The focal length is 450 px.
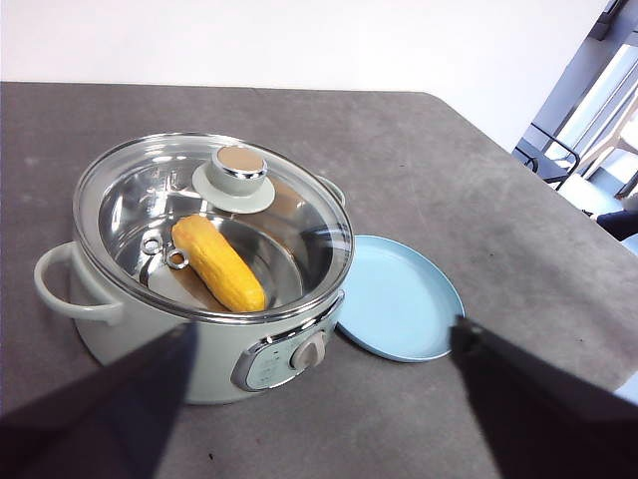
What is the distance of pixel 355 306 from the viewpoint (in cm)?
55.5

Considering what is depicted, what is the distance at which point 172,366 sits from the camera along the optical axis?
112 mm

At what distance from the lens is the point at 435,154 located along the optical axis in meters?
0.968

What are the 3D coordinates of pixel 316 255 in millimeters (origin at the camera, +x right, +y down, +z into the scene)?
(-10, 17, 475)

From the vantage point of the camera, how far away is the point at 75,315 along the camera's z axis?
315 mm

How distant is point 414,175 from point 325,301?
55.4 centimetres

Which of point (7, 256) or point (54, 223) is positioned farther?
point (54, 223)

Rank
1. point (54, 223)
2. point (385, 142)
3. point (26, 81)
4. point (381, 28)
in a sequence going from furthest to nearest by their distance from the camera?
point (381, 28) → point (385, 142) → point (26, 81) → point (54, 223)

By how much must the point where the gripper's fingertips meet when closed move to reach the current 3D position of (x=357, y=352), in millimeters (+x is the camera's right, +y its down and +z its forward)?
(35, 100, 378)

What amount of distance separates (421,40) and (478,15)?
18.7 cm

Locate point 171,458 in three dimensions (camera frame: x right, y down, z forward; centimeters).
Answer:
(-12.6, 17.9, 37.3)

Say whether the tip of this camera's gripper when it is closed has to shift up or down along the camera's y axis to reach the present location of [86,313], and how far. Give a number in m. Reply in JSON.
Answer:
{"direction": "down", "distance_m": 0.025}

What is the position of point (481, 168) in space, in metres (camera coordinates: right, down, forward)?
(0.340, -0.157, 0.990)

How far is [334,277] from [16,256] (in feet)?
1.103

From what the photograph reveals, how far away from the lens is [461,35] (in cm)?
119.3

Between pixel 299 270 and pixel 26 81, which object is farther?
pixel 26 81

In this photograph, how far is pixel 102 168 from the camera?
400mm

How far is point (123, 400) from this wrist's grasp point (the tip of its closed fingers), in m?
0.058

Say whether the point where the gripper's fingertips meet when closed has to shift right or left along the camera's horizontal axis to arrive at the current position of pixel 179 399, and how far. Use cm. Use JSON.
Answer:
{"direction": "left", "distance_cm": 3.8}

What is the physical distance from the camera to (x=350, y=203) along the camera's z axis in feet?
2.390

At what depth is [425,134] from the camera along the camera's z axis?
103.9 cm

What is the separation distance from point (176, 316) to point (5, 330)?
20.7 cm

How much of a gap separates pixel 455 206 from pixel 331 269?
0.489 metres

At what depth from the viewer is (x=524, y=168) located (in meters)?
1.070

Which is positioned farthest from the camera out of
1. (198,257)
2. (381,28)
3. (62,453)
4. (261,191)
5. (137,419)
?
(381,28)

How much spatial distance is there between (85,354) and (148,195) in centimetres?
15.8

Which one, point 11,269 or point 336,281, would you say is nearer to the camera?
point 336,281
